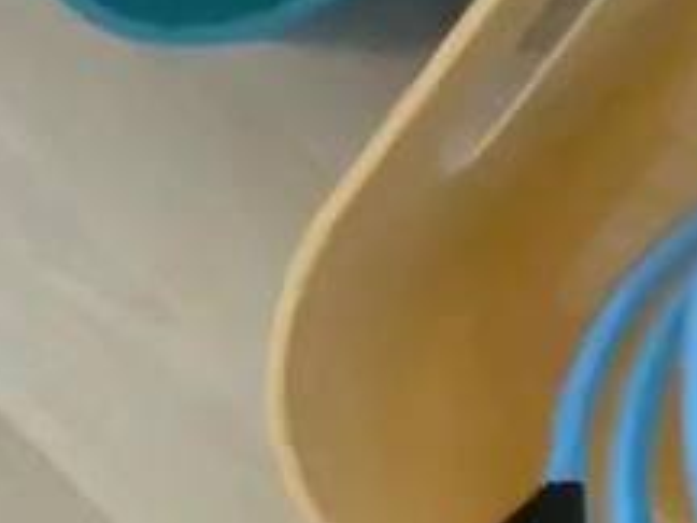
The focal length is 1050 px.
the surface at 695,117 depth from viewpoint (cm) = 20.2
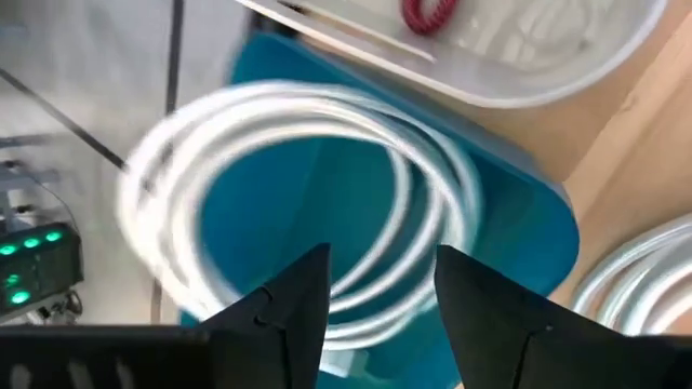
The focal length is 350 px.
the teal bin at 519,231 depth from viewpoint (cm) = 15.0
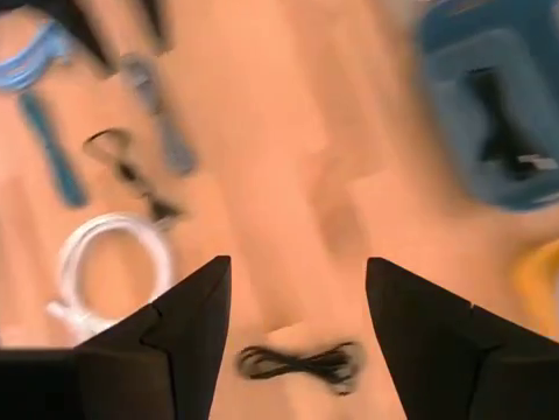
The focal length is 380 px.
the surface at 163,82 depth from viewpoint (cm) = 45.8
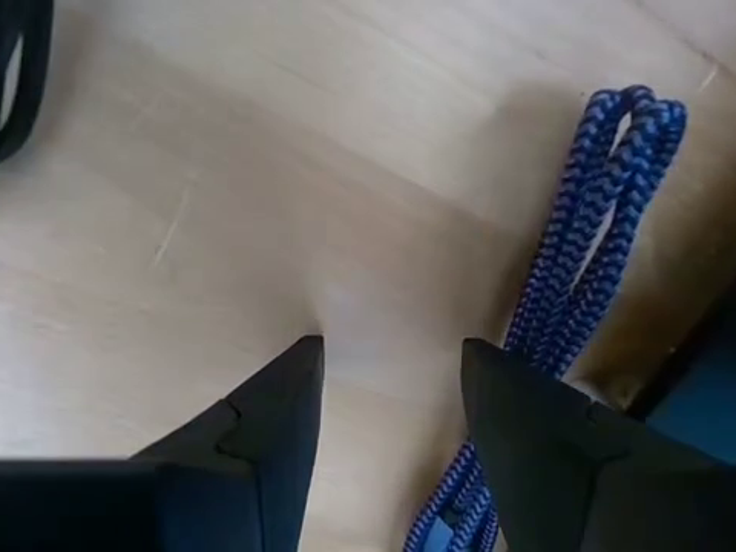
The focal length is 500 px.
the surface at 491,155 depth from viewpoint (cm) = 9.6
